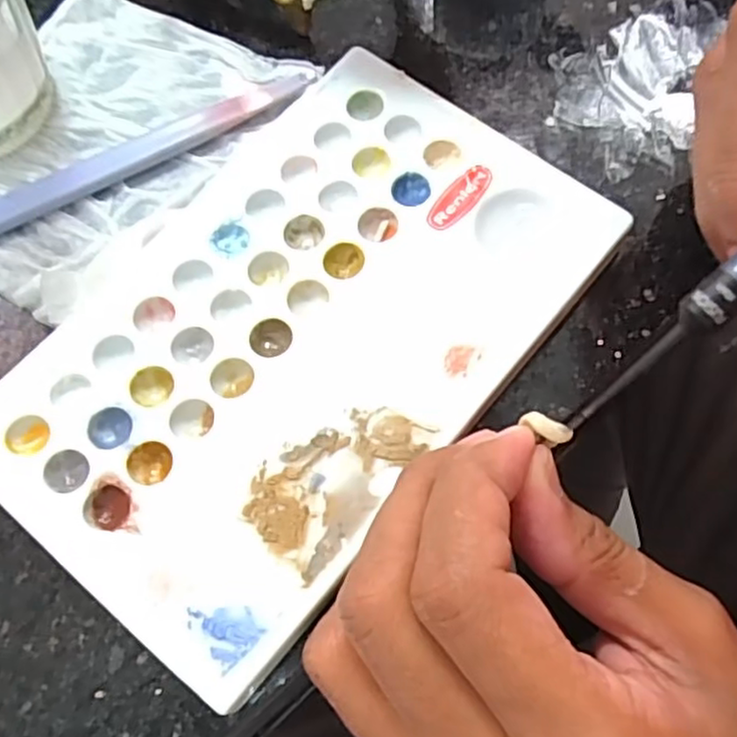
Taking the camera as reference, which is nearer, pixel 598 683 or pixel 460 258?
pixel 598 683

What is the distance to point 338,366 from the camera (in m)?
0.166

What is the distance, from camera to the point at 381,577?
12.3 cm

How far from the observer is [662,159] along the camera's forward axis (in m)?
0.200

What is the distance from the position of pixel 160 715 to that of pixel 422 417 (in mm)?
89

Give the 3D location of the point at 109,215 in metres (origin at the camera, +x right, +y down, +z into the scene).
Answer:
(-0.072, -0.042, 0.199)

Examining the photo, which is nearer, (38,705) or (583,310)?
(38,705)

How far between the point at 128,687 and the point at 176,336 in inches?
3.25

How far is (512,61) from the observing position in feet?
0.712

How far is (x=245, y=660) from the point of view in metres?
0.137

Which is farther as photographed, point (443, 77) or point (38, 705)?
point (443, 77)

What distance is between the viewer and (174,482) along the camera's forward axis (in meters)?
0.155

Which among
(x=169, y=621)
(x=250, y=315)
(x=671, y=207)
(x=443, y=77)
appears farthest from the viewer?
(x=443, y=77)

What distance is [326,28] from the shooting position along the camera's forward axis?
8.87 inches

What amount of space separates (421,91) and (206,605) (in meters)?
0.147

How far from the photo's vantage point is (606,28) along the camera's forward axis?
0.222 metres

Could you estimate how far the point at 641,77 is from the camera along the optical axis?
21.3cm

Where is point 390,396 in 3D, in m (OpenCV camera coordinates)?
(0.005, 0.007, 0.162)

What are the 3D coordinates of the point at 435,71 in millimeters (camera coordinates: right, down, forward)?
(20, -88, 217)

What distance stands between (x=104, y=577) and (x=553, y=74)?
0.186 metres

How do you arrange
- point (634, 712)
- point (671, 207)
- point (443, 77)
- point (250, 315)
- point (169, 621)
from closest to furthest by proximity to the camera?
1. point (634, 712)
2. point (169, 621)
3. point (250, 315)
4. point (671, 207)
5. point (443, 77)

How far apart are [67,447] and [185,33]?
0.136 meters

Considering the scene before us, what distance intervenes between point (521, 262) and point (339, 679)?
110 millimetres
